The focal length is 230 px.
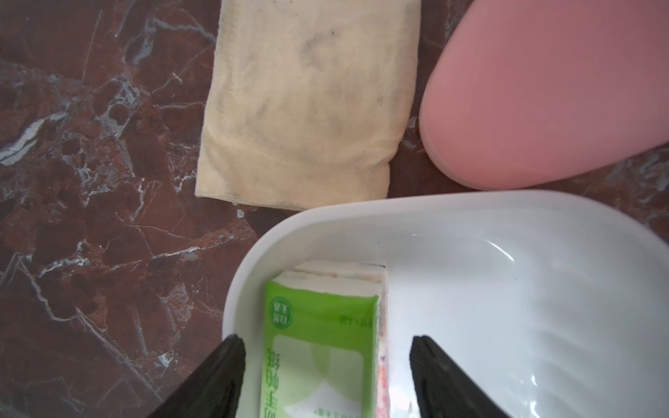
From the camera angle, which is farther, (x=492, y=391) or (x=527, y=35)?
(x=492, y=391)

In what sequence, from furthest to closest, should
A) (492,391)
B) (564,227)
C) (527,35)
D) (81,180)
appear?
(81,180) → (492,391) → (564,227) → (527,35)

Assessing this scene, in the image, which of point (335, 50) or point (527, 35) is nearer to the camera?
point (527, 35)

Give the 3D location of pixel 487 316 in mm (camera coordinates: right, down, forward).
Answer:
(93, 57, 136)

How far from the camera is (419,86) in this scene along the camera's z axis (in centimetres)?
14.8

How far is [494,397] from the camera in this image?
134 mm

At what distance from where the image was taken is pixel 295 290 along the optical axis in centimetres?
10.1

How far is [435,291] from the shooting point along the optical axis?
14.0cm

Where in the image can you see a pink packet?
[382, 343]

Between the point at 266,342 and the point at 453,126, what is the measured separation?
12.1 centimetres

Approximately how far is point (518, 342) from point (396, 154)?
0.122 meters

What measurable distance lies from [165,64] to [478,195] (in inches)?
9.08

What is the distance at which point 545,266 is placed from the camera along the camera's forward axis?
11.8 centimetres

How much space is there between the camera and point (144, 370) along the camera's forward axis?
182mm

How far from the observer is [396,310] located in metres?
0.144

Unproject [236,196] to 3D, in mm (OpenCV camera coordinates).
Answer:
(-60, -9, 155)

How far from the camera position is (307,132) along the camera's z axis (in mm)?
155

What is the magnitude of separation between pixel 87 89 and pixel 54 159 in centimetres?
6.4
